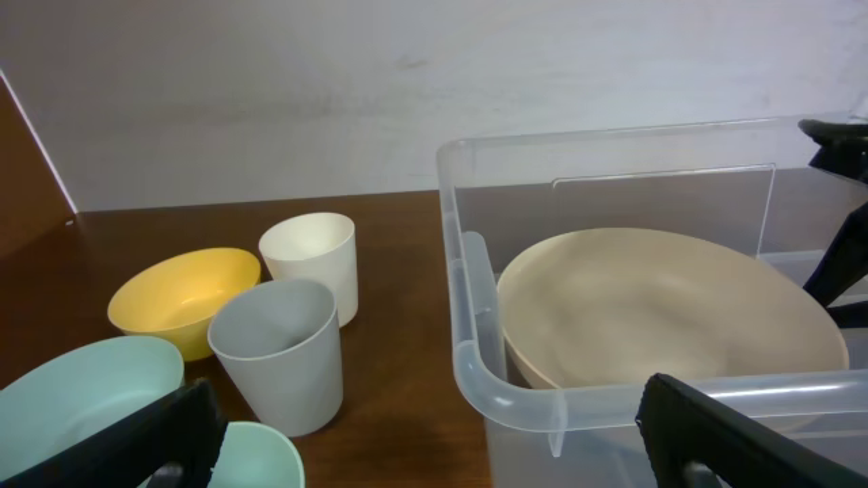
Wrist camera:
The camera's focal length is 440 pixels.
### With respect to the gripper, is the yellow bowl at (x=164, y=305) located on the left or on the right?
left

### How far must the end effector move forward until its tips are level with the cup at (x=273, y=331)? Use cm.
approx. 17.2 cm

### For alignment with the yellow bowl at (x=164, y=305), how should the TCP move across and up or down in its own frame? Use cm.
left 24.7 cm, then down 15.2 cm

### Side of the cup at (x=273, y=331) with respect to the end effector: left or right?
left

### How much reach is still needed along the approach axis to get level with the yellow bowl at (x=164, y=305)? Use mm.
approx. 261 mm

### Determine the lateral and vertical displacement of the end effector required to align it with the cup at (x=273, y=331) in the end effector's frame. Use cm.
left 11.0 cm, then down 11.2 cm

